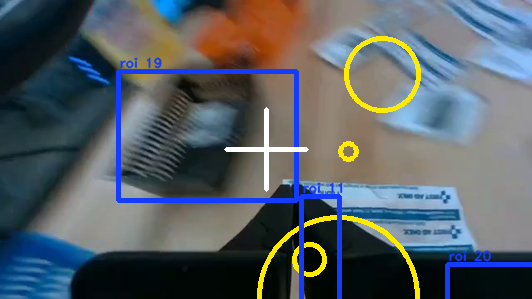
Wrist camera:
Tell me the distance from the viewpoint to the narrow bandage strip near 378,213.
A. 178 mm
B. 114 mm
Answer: A
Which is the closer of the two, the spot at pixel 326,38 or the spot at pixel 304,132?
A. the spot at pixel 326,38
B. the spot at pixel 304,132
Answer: B
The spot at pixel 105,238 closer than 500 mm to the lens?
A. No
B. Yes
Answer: B
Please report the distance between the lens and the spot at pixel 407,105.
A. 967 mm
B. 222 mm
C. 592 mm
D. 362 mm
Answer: B
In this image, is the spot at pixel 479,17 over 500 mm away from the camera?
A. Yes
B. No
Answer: B
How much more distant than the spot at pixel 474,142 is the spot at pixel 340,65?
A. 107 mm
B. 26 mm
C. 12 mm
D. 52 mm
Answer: A
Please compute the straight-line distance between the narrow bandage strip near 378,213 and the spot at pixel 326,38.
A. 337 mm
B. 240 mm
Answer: B
